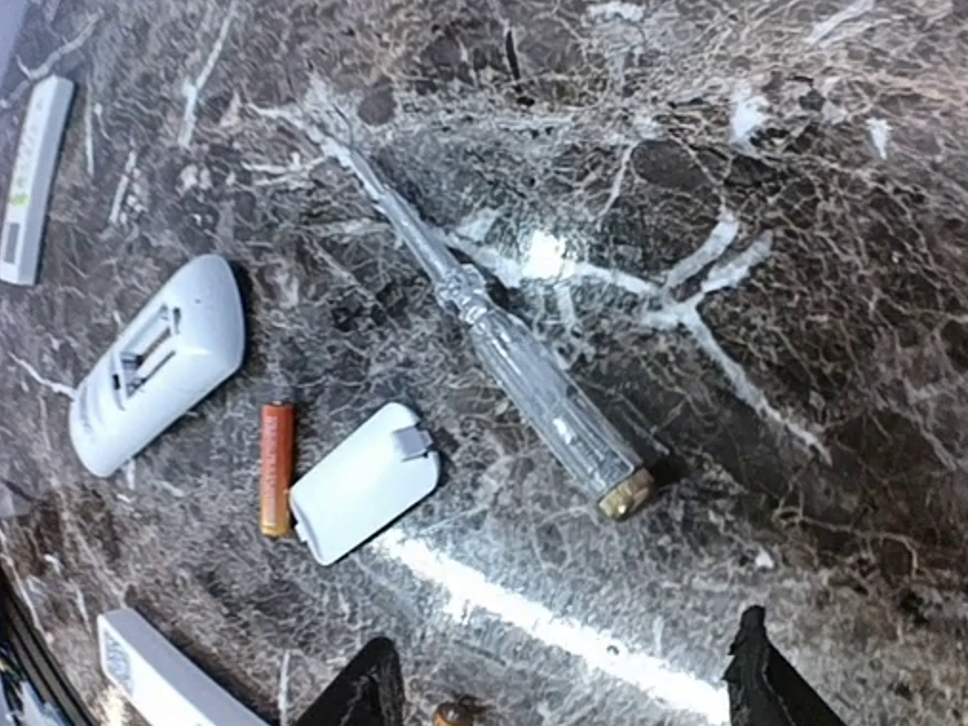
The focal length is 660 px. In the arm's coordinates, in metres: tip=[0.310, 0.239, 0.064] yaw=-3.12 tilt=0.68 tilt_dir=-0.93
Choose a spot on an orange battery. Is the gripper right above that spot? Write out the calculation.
Orange battery: pixel (277, 415)
Spot straight below the gripper: (665, 580)
Gap right in the picture ≈ -0.121 m
Gap up in the picture ≈ 0.036 m
Picture right, in the arm's axes = (cos(yaw), sin(yaw)) = (cos(-3.12), sin(-3.12)) = (-1.000, -0.022)
Picture up, in the arm's axes = (-sin(yaw), cos(yaw)) = (0.022, -1.000)
Move = gap right × picture right + gap up × picture up = -0.121 × (-1.000, -0.022) + 0.036 × (0.022, -1.000) = (0.122, -0.033) m
Target = tip + move = (0.310, 0.239) + (0.122, -0.033) = (0.432, 0.206) m
Length of the move = √(0.122² + (-0.033)²) = 0.126 m
Lined up (within 0.02 m)? 0.126 ≥ 0.02, so no
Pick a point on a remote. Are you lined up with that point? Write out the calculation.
Remote: pixel (48, 113)
Spot straight below the gripper: (665, 580)
Gap right in the picture ≈ -0.385 m
Gap up in the picture ≈ 0.216 m
Picture right, in the arm's axes = (cos(yaw), sin(yaw)) = (cos(-3.12), sin(-3.12)) = (-1.000, -0.022)
Picture up, in the arm's axes = (-sin(yaw), cos(yaw)) = (0.022, -1.000)
Move = gap right × picture right + gap up × picture up = -0.385 × (-1.000, -0.022) + 0.216 × (0.022, -1.000) = (0.390, -0.208) m
Target = tip + move = (0.310, 0.239) + (0.390, -0.208) = (0.700, 0.031) m
Length of the move = √(0.390² + (-0.208)²) = 0.442 m
Lined up (within 0.02 m)? 0.442 ≥ 0.02, so no
